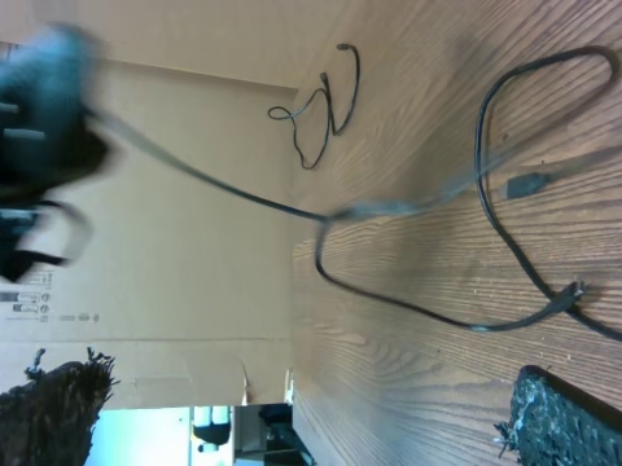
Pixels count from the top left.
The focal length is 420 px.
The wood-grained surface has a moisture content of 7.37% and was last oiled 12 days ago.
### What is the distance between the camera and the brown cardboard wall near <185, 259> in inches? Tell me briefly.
Estimated at 37.3 in.

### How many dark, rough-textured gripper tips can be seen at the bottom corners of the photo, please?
Two

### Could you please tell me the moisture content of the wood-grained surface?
7.37%

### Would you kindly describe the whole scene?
Several thin, dark cables lie across a wood-grained surface, and part of the view is blurred. A pale cardboard-like panel with some printing stands along the left side. Dark, rough-textured gripper tips show at the bottom corners.

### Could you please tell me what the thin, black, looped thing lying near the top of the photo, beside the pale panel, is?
A black cable

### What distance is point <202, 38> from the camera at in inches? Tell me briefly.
Approximately 31.9 in.

